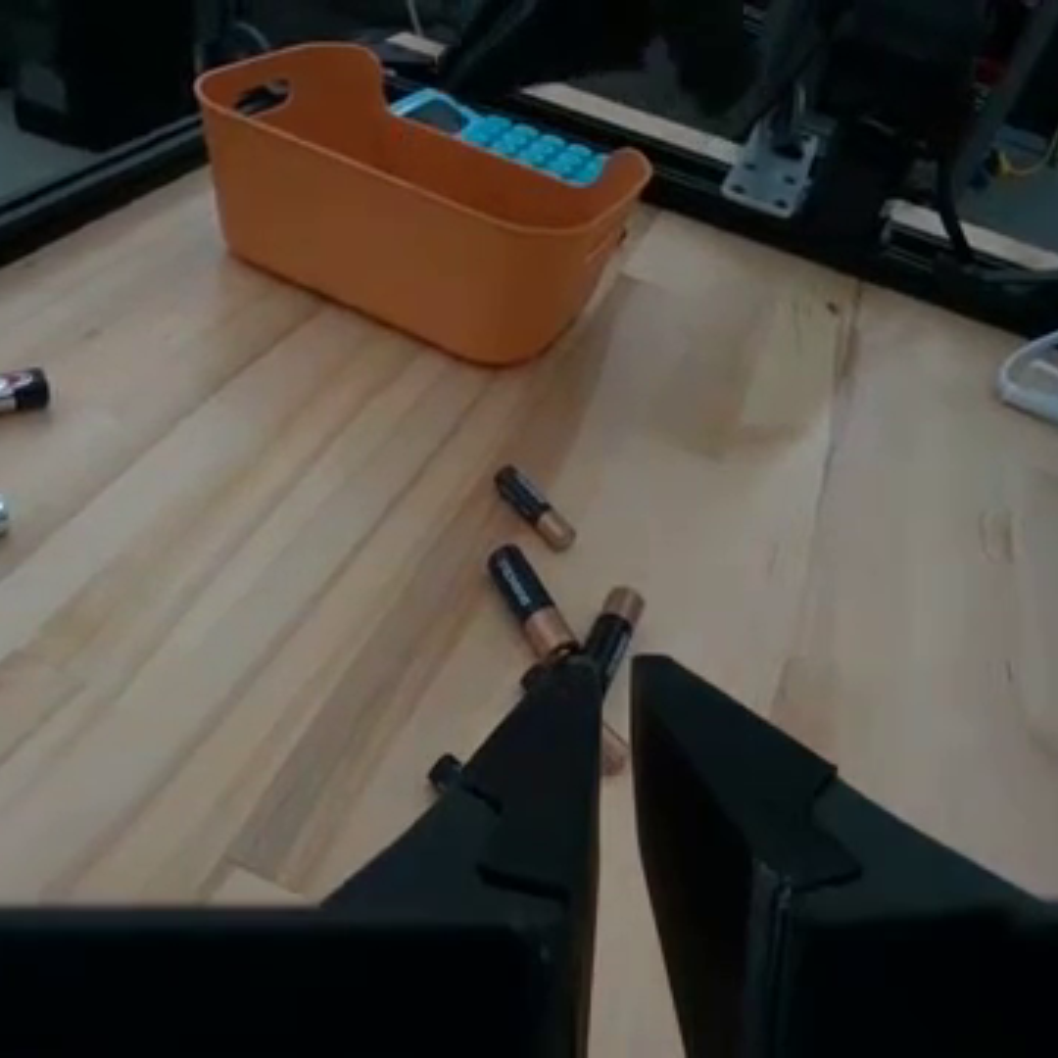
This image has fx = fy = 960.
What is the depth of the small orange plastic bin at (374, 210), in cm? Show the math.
Actual size ~ 19.3 cm
Edge pixels: (206, 124), (598, 274)
Size in the image = sqrt((598 - 206)**2 + (274 - 124)**2) = 420 px
Depth = focal length * actual size / size in the image = 960 * 19.3 / 420 = 44.1 cm
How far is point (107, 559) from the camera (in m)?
0.325
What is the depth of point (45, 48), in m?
2.284
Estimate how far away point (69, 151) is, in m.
2.318
